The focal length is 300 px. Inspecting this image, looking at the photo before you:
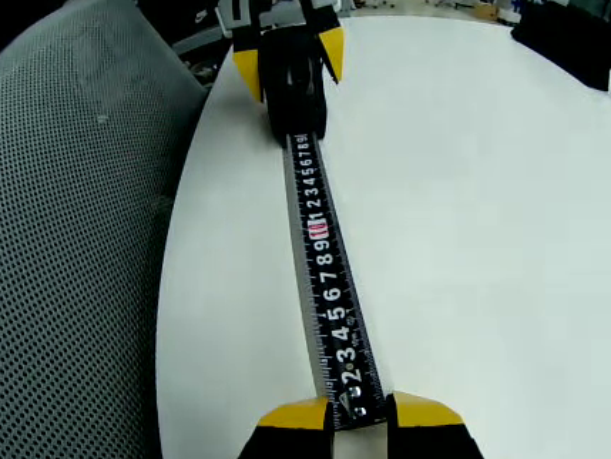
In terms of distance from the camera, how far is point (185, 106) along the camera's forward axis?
11.97 inches

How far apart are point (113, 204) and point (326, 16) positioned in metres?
0.21

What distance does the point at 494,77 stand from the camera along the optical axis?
0.29m

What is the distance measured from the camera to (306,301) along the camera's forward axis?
151mm

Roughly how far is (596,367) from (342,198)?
7.53 inches

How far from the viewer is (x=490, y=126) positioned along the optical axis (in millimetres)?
227

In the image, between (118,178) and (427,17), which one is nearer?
(118,178)

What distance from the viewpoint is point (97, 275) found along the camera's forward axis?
0.16m

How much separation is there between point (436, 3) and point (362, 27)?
4.42 metres

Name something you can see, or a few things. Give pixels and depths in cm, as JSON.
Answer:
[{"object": "case", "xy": [295, 91], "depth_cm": 20.2}]

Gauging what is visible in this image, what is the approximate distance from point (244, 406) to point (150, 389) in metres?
0.07

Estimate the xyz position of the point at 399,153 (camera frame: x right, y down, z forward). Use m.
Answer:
(0.069, -0.058, 0.215)

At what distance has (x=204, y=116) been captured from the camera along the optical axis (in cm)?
30.0

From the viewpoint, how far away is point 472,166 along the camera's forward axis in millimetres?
198

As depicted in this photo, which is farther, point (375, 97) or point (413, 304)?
point (375, 97)

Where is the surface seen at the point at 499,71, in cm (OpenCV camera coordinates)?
(24.7, -22.2, 30.5)

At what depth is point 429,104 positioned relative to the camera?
0.839ft

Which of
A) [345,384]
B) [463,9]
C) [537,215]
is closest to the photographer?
[345,384]
